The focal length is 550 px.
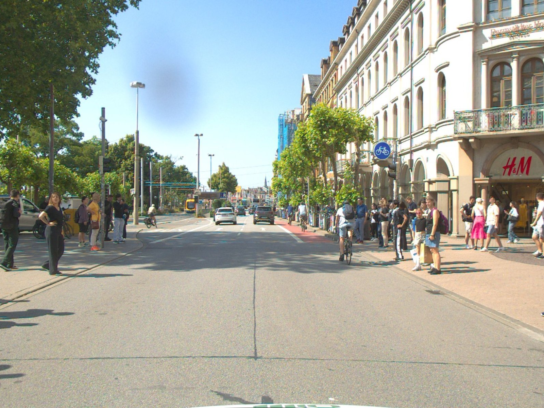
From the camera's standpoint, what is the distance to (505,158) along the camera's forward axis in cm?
2663

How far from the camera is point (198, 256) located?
53.0 feet

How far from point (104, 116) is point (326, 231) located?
15.5m

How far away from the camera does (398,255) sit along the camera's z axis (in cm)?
1630

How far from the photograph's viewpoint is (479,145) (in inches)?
968

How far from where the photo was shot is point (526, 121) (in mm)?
22865

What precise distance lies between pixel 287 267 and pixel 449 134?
1541 centimetres

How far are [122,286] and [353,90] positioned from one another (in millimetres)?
41177

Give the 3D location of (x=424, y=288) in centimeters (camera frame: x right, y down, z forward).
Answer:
(304, 161, 1100)

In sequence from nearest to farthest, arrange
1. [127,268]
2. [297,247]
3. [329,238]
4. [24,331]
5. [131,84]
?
[24,331] < [127,268] < [297,247] < [329,238] < [131,84]

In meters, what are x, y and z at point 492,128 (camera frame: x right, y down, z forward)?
(9.42, -3.07, 23.51)

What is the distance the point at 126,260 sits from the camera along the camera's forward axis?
49.4 ft

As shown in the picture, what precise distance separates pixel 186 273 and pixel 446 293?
5523 mm

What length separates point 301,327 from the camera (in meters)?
7.05

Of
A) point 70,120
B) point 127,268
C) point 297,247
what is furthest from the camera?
point 70,120

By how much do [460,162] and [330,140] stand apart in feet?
33.7

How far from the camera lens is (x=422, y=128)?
29263 mm

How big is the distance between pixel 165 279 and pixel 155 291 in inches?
54.4

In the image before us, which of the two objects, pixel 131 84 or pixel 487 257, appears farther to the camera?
pixel 131 84

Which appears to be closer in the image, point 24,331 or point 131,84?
point 24,331

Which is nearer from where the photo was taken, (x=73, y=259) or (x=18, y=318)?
(x=18, y=318)

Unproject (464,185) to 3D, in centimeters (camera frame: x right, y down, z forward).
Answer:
(863, -78, 2466)

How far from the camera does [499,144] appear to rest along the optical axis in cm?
2440
